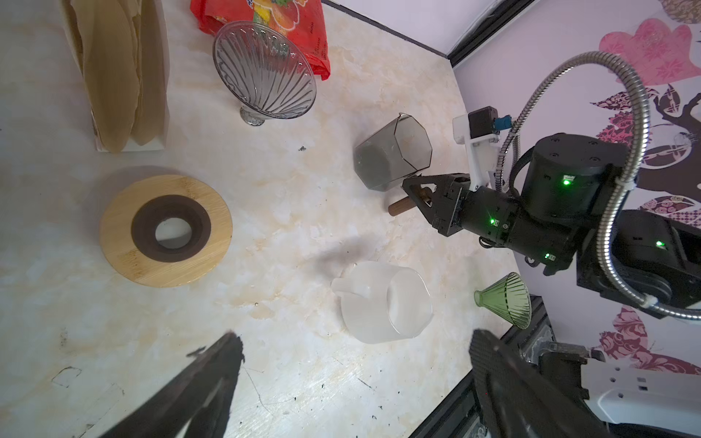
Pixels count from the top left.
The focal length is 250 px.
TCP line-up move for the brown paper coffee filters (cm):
19.4 to the left / 8.9 up
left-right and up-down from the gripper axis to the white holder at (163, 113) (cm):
18.7 to the left / 5.8 up
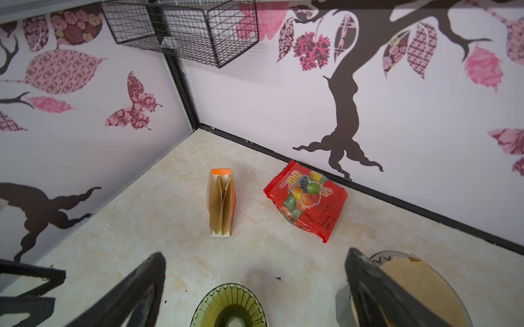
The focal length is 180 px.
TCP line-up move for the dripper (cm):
3.6 to the left / 23.9 down
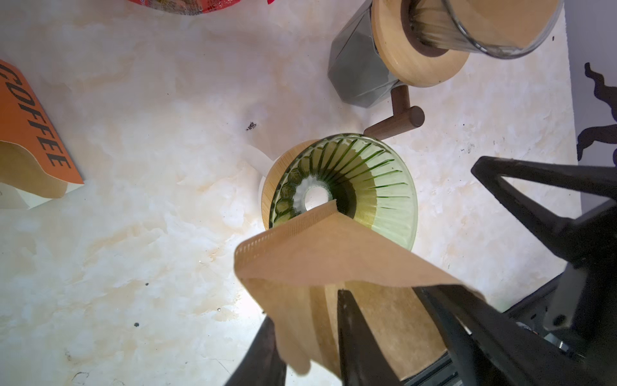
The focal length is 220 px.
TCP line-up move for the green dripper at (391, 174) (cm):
5.5 to the right / 2.8 up
